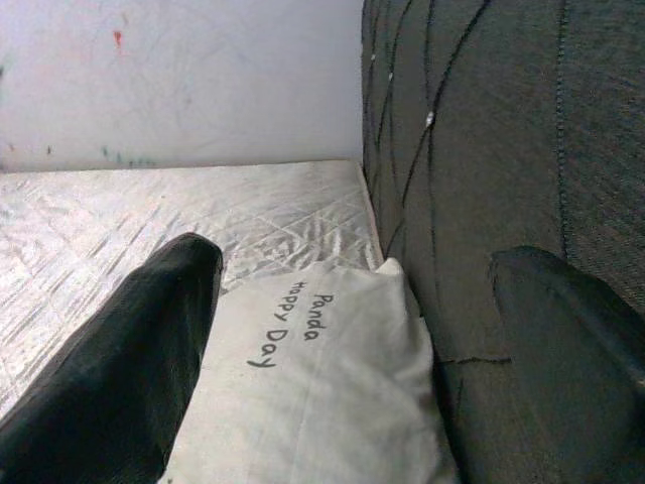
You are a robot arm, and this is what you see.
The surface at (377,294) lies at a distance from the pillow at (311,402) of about 180 mm.
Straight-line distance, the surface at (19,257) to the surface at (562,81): 1055 mm.
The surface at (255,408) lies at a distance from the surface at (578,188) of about 297 mm.
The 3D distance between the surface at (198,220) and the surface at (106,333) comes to 986 mm.
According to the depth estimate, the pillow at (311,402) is 355 mm from the camera.
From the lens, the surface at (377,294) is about 501 mm away.
